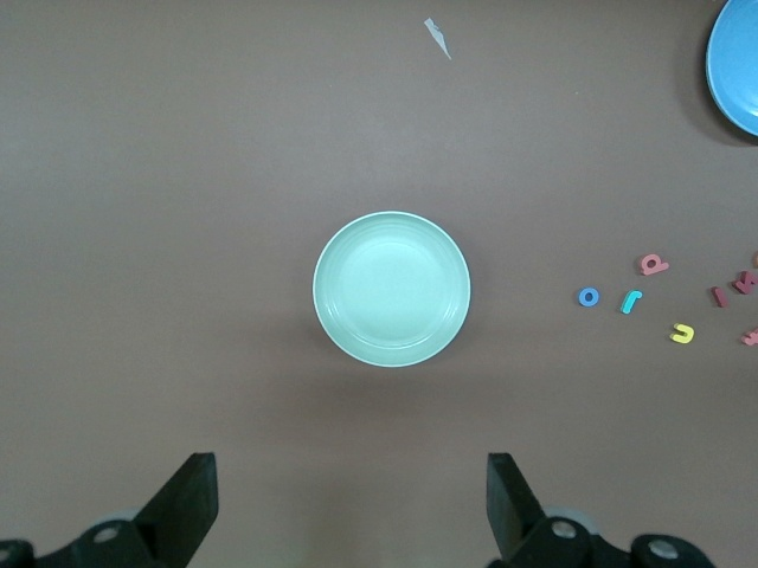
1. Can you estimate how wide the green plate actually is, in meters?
0.196 meters
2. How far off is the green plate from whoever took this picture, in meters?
About 0.593 meters.
